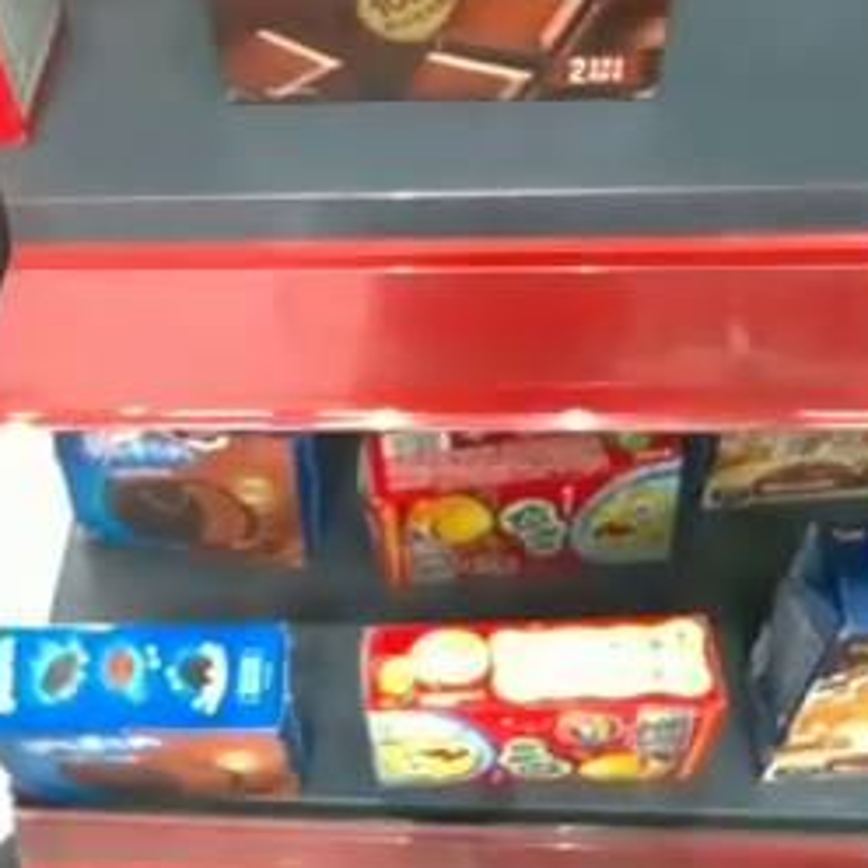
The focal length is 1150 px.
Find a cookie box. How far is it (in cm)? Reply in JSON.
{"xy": [540, 701], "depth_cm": 47.6}
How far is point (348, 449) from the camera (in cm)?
62.8
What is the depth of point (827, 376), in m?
0.218
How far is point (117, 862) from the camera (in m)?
0.527
